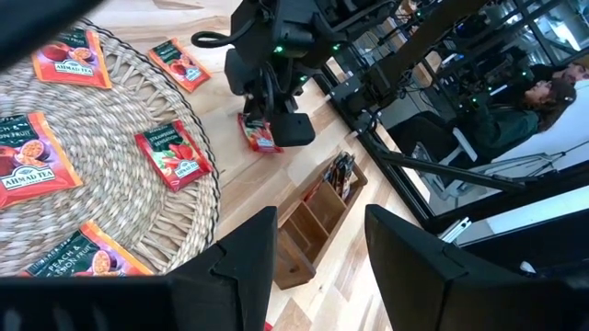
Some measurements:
How far vertically does the orange tea sachet at column 68, row 60 sit from the gripper's forward line, in the gripper's own frame? Round it. Spell it out.
six centimetres up
Gripper needs to go left or right to reach the orange tea sachet at column 68, row 60?
left
Compute the distance from the fingertips to the red tea sachet at column 168, row 146. Round it. Spell it out.
twenty-eight centimetres
How far forward until the jaws are level with the orange tea sachet at column 68, row 60? Round it. Spell it out.
twenty-three centimetres
